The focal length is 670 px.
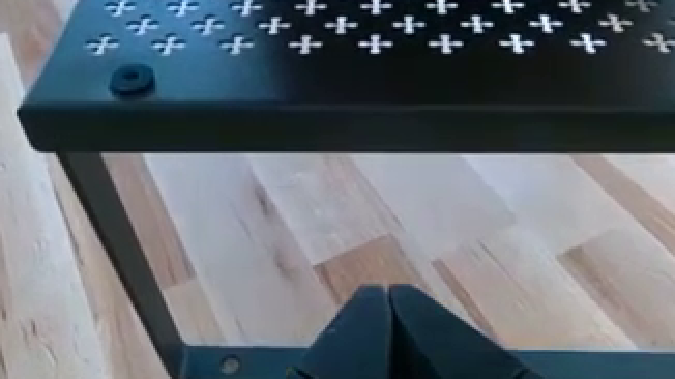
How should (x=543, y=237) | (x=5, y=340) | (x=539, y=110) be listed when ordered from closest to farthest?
(x=539, y=110), (x=5, y=340), (x=543, y=237)

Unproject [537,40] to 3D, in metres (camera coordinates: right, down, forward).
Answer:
(0.045, -0.034, 0.152)

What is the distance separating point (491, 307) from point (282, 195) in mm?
105

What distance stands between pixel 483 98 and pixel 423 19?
0.101ft

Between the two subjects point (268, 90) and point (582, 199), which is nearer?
point (268, 90)

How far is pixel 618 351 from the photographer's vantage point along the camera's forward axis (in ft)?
0.807

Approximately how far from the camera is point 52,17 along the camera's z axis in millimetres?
414

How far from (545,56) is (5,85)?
12.67 inches

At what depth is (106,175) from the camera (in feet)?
0.568

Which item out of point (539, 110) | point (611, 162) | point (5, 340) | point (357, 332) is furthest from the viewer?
point (611, 162)

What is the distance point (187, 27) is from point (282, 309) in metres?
0.136

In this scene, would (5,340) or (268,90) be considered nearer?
(268,90)

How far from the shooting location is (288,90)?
14.4 cm

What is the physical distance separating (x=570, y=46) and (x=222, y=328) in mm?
170

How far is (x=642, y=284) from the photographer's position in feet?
0.871

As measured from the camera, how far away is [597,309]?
25.9 centimetres

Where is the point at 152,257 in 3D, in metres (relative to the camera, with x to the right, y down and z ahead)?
(-0.079, 0.029, 0.284)

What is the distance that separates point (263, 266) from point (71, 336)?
8.0 cm

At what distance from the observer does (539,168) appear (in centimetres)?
31.1

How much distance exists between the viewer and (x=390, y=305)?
9.6 cm

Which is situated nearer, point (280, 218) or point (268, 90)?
point (268, 90)

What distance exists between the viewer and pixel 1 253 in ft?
0.949

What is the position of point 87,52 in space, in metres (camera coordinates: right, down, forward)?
(-0.058, -0.032, 0.156)
